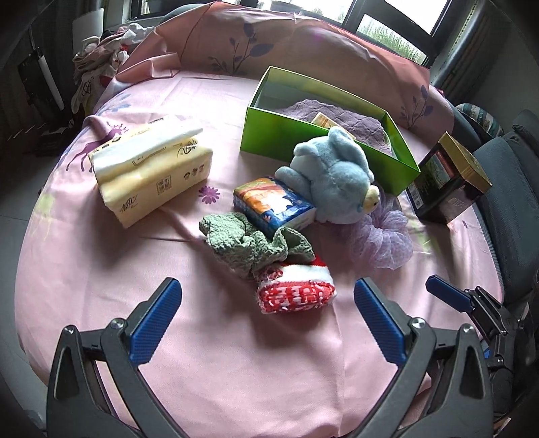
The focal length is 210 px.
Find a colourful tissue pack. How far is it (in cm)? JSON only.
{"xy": [264, 199], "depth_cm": 19.9}
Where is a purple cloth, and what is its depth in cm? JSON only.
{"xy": [366, 128], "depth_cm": 33.1}
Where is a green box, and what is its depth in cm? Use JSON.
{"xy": [272, 134], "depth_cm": 24.8}
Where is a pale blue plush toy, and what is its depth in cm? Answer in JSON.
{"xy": [328, 170], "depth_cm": 19.4}
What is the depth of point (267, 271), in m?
0.163
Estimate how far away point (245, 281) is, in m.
0.184
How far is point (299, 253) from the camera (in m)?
0.175
